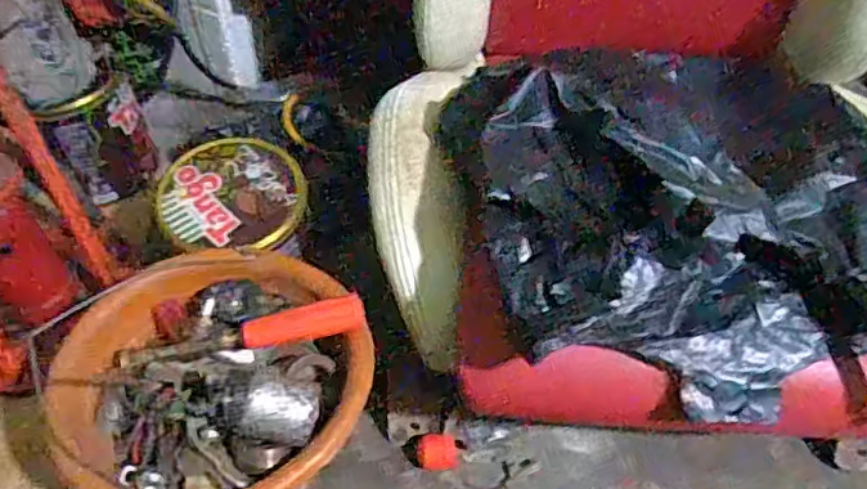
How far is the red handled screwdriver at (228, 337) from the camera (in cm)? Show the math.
Edges: (122, 368), (364, 307)
True span across the view ≈ 21.3 cm
Span in pixels = sqrt((364 - 122)^2 + (368 - 307)^2) = 250 px
Focal length ≈ 720 px
Distance from the camera = focal length * true span / span in pixels = 720 * 21.3 / 250 = 61.3 cm
